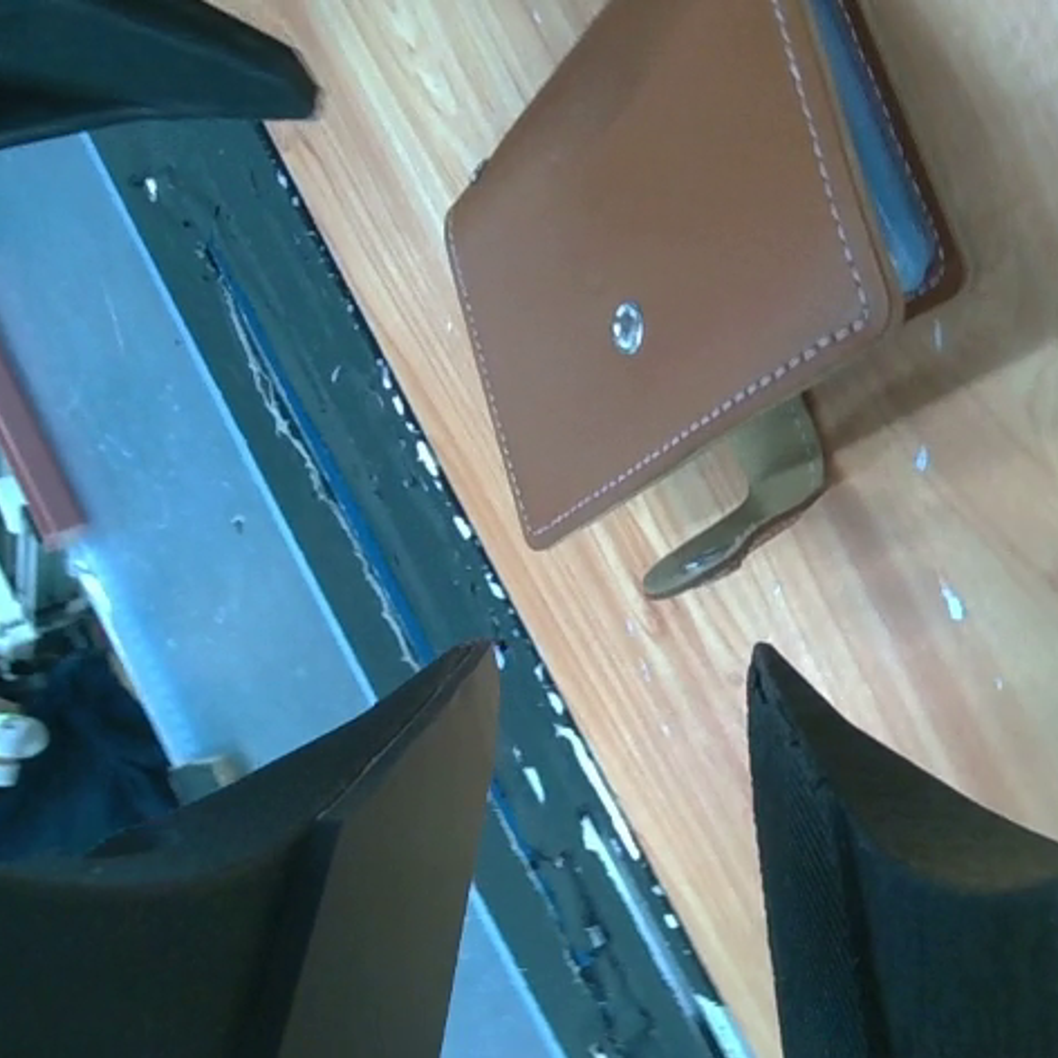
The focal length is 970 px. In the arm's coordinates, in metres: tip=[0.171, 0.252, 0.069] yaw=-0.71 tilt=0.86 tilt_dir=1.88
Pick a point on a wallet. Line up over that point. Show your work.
Wallet: at (698, 225)
Going straight down, the gripper lands at: (827, 544)
Offset right in the image ≈ -0.009 m
Offset up in the image ≈ 0.061 m
Image right, in the arm's axes = (cos(yaw), sin(yaw)) = (cos(-0.71), sin(-0.71)) = (0.758, -0.652)
Image up, in the arm's axes = (-sin(yaw), cos(yaw)) = (0.652, 0.758)
Move = offset right × image right + offset up × image up = -0.009 × (0.758, -0.652) + 0.061 × (0.652, 0.758) = (0.033, 0.052) m
New position = tip + move = (0.171, 0.252) + (0.033, 0.052) = (0.204, 0.304) m
Length of the move = √(0.033² + 0.052²) = 0.062 m
Lined up already (within 0.02 m)? 0.062 ≥ 0.02, so no
